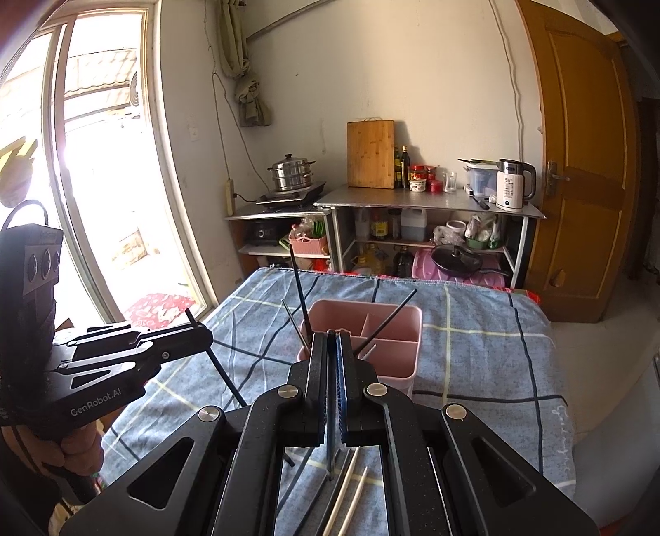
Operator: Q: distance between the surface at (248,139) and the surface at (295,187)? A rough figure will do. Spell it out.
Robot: Sixty-one centimetres
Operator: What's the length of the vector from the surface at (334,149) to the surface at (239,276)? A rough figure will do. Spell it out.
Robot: One hundred eleven centimetres
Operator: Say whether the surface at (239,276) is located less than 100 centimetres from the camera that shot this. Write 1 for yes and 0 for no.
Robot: 0
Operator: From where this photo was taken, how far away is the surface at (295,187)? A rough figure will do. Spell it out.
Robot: One hundred forty-five centimetres
